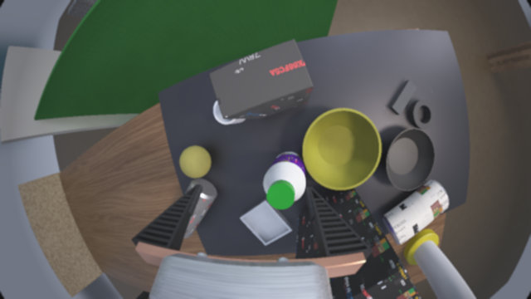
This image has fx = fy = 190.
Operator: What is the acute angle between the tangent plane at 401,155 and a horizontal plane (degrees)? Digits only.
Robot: 0
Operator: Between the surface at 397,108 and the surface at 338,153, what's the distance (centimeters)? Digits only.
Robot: 13.0
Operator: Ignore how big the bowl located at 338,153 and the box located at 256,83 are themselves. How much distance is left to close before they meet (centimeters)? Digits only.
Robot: 2.7
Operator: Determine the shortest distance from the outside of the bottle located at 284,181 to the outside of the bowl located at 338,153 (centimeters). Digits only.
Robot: 0.4
